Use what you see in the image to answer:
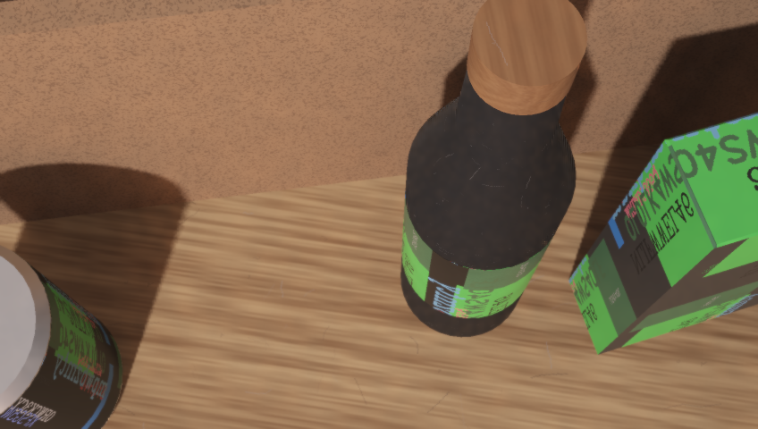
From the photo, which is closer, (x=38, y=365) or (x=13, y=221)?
(x=38, y=365)

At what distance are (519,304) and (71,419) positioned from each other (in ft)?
0.696

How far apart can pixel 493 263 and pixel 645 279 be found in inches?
2.51

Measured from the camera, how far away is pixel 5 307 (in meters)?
0.345

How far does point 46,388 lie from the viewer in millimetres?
354

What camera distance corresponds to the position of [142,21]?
318 mm

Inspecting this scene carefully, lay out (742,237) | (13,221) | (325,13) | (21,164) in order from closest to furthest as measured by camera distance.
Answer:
(742,237), (325,13), (21,164), (13,221)

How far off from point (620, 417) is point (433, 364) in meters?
0.091

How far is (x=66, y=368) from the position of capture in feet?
1.204

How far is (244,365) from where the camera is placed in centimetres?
44.8

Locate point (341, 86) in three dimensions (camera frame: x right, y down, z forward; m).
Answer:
(-0.015, -0.052, 0.381)

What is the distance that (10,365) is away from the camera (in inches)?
13.30

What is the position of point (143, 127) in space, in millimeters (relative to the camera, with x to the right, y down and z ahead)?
(-99, -36, 392)

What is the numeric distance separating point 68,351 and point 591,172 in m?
0.268

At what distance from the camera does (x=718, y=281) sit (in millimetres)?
354

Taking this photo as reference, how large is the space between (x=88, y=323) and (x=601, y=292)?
0.224 m

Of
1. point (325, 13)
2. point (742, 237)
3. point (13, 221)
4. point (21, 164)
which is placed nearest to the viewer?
point (742, 237)

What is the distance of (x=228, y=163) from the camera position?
0.438 meters

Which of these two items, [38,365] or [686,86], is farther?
[686,86]

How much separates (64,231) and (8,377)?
0.146 meters

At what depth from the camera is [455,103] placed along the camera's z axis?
0.994ft

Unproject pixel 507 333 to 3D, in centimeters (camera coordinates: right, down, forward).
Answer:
(6.2, 5.8, 45.3)
